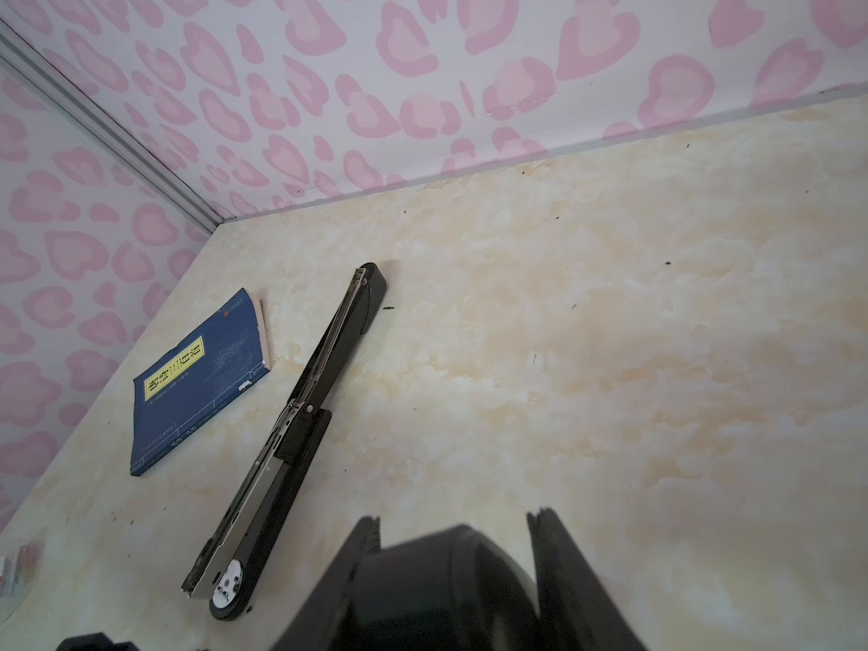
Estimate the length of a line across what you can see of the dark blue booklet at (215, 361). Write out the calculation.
True span: about 19.1 cm
Edge pixels: (134, 431), (263, 322)
Span in the image = sqrt((263 - 134)^2 + (431 - 322)^2) = 169 px
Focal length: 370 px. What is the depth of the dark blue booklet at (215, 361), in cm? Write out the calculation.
Depth = focal length * true span / span in the image = 370 * 19.1 / 169 = 41.8 cm
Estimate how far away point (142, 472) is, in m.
0.395
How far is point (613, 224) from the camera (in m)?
0.297
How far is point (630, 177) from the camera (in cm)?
31.3
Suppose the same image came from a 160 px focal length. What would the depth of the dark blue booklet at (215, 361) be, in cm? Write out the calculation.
Depth = focal length * true span / span in the image = 160 * 19.1 / 169 = 18.1 cm
